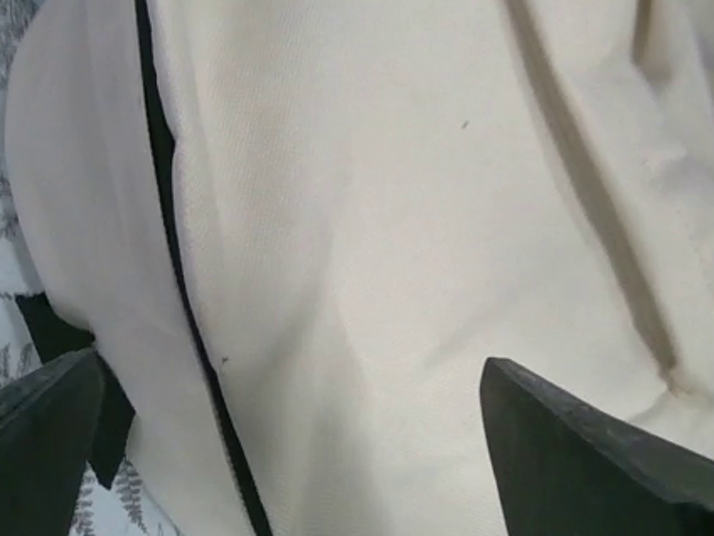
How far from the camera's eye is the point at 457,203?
22.7 centimetres

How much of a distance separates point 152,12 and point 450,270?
11.2 cm

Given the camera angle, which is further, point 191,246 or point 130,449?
point 130,449

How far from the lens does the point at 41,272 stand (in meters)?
0.243

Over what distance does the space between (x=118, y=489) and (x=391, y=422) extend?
12.0 centimetres

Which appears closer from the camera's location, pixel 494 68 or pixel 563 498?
pixel 563 498

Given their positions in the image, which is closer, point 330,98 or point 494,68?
point 330,98

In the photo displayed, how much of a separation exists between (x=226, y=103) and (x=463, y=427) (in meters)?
0.114

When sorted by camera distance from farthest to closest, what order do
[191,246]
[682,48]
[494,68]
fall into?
[682,48]
[494,68]
[191,246]

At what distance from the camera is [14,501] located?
0.102 metres

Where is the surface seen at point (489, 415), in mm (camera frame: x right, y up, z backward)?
(26, -29, -144)

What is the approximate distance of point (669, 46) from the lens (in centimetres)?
27.3

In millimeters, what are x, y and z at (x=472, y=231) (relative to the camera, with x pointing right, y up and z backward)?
(35, 11, -229)

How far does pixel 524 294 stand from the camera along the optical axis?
0.237 metres

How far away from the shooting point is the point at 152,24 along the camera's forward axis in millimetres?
163

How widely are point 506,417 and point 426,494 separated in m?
0.077

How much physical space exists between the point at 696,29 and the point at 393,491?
0.233m

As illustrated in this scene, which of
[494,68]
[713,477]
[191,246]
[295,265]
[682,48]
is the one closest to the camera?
[713,477]

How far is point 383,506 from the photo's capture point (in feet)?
0.632

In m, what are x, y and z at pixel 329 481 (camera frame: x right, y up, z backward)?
(-0.007, -0.055, -0.187)

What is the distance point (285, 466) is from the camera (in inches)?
7.13

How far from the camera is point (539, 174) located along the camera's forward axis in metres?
0.245

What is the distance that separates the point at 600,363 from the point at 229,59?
156mm
